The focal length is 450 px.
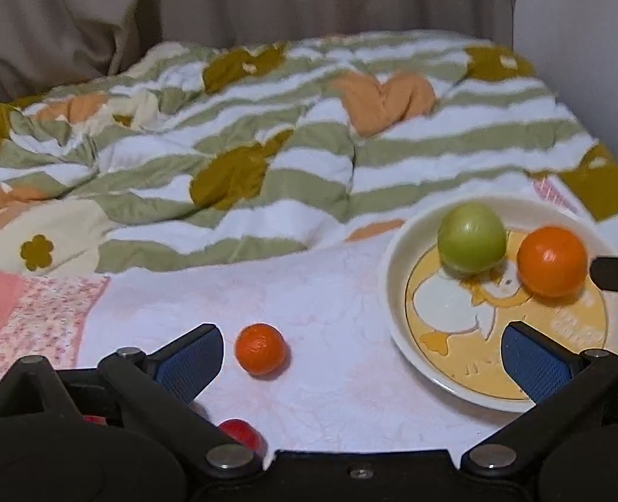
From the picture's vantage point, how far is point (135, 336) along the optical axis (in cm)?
34.8

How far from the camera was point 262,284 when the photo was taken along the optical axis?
37.5 centimetres

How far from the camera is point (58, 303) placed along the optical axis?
39.6 centimetres

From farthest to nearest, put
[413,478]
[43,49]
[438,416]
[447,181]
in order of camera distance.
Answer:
[43,49] > [447,181] > [438,416] > [413,478]

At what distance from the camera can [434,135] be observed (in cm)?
80.6

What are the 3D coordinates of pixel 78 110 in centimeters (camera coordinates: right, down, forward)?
(-57.4, -33.0, 95.1)

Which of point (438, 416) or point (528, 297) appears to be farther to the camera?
point (528, 297)

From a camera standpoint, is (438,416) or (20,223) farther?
(20,223)

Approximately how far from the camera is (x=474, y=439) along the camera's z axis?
0.842ft

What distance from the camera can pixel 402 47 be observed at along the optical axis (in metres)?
1.09

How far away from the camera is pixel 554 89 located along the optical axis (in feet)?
3.43

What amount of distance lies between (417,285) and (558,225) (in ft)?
0.45

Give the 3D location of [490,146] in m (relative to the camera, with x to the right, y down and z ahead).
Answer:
(0.332, -0.192, 0.755)

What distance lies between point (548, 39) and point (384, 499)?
4.278 ft

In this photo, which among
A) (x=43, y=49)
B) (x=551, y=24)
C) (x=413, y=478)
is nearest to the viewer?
(x=413, y=478)

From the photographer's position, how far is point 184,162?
0.80 m

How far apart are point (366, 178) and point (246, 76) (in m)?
0.52

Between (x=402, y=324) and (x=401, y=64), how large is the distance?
88.8 centimetres

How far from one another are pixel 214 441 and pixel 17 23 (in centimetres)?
145.4

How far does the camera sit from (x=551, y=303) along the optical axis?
30.9 centimetres

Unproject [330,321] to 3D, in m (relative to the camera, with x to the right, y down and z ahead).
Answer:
(0.016, 0.053, 0.337)

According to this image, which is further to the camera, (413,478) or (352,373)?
(352,373)

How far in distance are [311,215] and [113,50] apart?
38.66 inches
